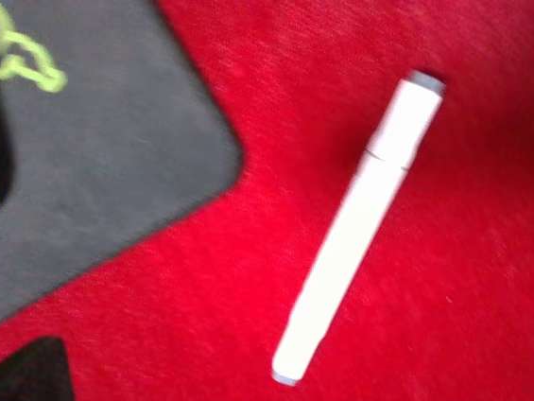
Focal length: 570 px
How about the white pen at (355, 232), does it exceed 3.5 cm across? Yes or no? No
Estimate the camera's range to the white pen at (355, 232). ~24.8 cm
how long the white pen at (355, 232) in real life ~15.2 cm
